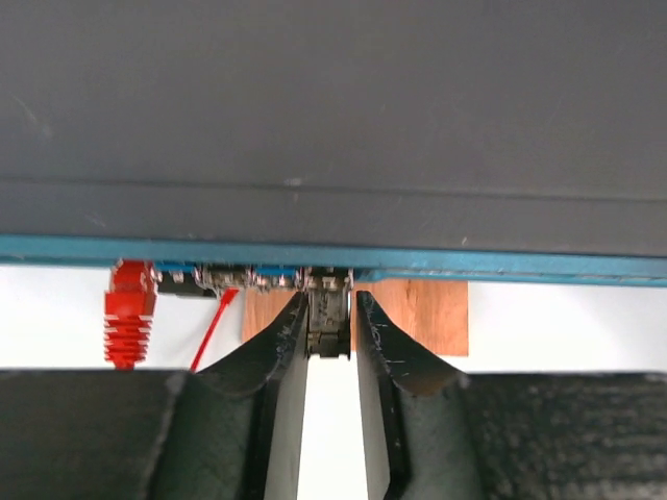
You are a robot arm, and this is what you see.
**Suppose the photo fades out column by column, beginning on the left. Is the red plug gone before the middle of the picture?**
Yes.

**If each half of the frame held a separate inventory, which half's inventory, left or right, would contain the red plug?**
Left.

